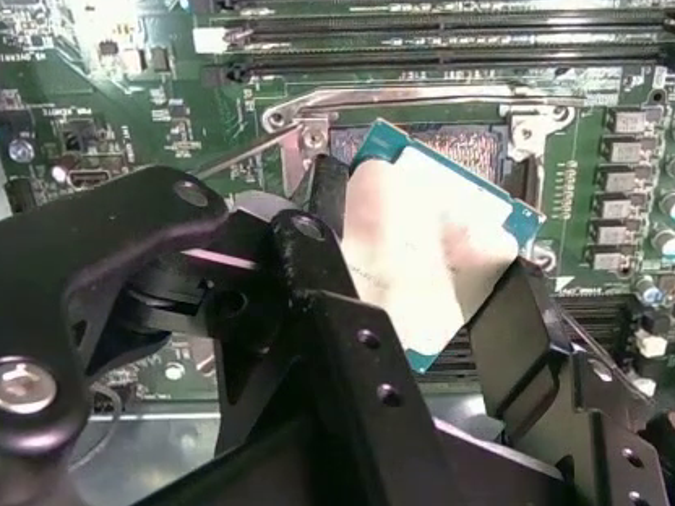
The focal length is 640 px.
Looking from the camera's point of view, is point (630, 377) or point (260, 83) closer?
point (260, 83)

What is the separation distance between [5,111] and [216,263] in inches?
6.22

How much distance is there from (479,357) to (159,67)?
14.0 cm

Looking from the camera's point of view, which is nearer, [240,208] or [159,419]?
[240,208]

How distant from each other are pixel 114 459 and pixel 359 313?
0.199 m

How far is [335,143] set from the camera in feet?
0.714

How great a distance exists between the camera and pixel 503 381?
0.130 m

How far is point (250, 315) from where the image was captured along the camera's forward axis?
0.359 feet

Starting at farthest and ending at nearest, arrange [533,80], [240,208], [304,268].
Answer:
[533,80], [240,208], [304,268]

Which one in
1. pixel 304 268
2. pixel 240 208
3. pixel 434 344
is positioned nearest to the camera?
pixel 304 268

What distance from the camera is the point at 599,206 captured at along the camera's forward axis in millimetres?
224

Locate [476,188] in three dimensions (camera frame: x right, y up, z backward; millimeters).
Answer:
(31, 14, -143)

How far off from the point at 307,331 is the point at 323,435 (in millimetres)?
17

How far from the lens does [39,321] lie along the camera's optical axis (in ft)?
0.229

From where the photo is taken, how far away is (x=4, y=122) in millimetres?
224

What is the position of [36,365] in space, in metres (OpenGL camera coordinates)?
(-0.030, -0.011, -0.065)

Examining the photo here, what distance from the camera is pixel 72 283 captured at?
0.078 m

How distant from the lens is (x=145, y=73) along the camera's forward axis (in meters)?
0.215

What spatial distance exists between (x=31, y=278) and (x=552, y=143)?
185 millimetres

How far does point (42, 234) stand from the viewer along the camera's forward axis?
8.3 centimetres

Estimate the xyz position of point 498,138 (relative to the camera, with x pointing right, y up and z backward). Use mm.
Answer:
(55, 39, -215)

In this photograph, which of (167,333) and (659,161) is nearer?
(167,333)
